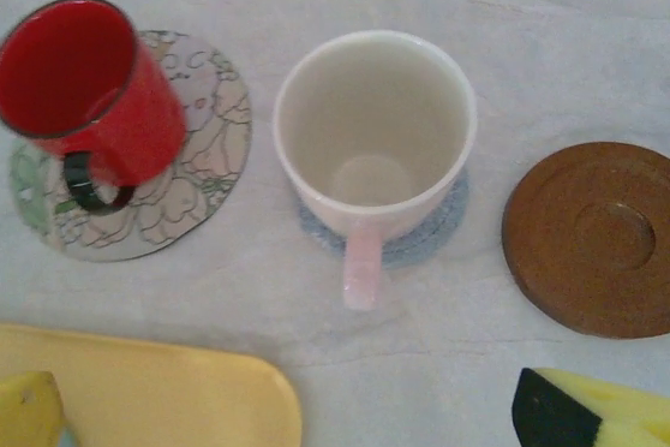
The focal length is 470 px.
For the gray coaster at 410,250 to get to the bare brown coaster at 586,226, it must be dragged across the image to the right.
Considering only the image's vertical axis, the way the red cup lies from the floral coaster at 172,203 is up.
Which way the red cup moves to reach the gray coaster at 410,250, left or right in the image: right.
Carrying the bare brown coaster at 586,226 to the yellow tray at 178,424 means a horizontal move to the left in the frame.
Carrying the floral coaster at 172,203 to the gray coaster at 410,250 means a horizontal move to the right in the frame.
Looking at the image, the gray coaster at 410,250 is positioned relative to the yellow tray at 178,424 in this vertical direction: up.
